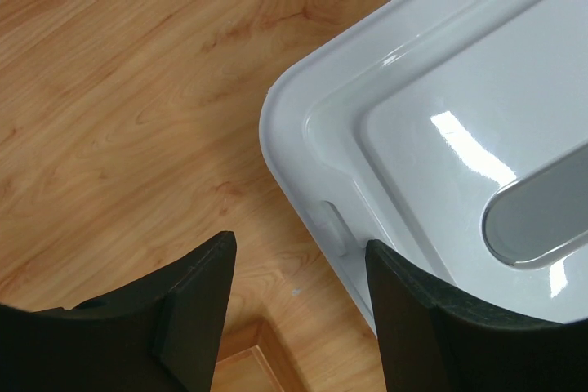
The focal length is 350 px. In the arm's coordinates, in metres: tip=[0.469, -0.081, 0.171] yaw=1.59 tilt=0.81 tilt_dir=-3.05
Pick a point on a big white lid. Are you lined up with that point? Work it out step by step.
Big white lid: pixel (452, 124)
Going straight down, the gripper lands at: (314, 210)
Offset right in the image: about 0.061 m
Offset up in the image: about 0.051 m
Image right, in the arm's axes = (cos(yaw), sin(yaw)) = (cos(1.59), sin(1.59)) = (-0.019, 1.000)
Image up, in the arm's axes = (-sin(yaw), cos(yaw)) = (-1.000, -0.019)
Move = offset right * image right + offset up * image up = 0.061 * (-0.019, 1.000) + 0.051 * (-1.000, -0.019) = (-0.052, 0.060) m
New position = tip + move = (0.469, -0.081) + (-0.052, 0.060) = (0.417, -0.021) m
Distance to move = sqrt((-0.052)^2 + 0.060^2) = 0.079 m
Lined up (within 0.02 m)? 0.079 >= 0.02, so no
